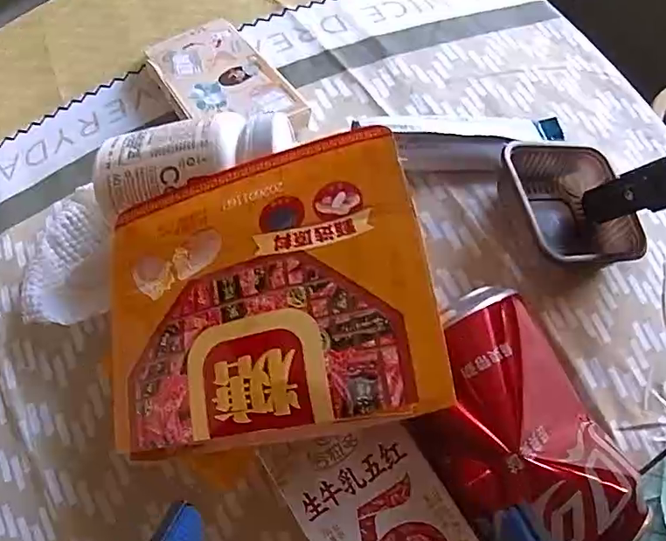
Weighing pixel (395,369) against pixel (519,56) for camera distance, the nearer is pixel (395,369).
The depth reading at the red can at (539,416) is 165 millimeters.
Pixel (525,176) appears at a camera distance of 263 millimeters.
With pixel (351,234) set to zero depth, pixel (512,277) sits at 74 millimeters.
